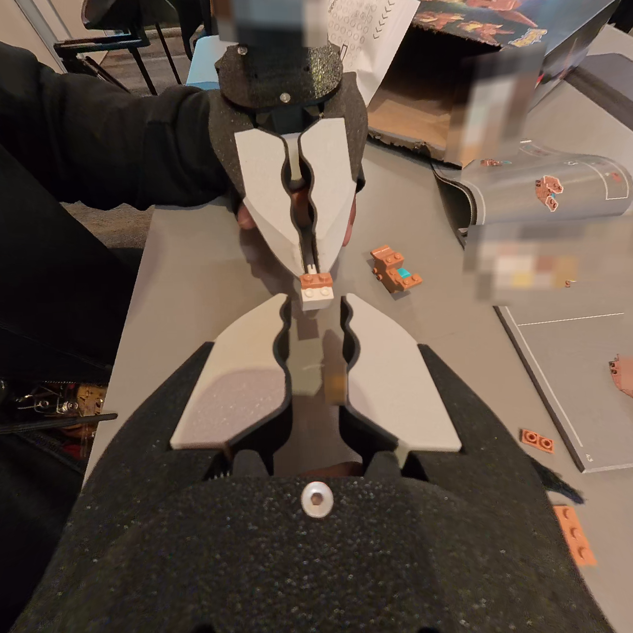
What's the camera's distance to the surface at (414, 44)? I need it in metres. Digits only.
0.426

What's the camera's distance to the surface at (430, 221)? I need it in metres. Digits only.
0.260

What's the camera's distance to the surface at (487, 349)? I need it in metres. Digits only.
0.194

What's the camera's distance to the surface at (430, 319)? I need it in metres. Digits only.
0.208

What's the camera's distance to the surface at (577, 138)? I need it in metres. Digits only.
0.318

